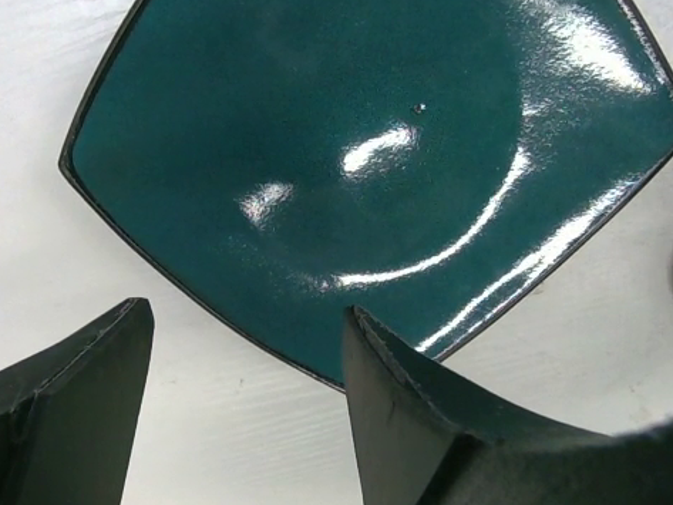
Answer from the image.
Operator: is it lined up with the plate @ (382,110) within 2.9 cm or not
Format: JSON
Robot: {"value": false}
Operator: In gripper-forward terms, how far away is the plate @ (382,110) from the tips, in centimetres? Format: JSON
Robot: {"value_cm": 8.8}
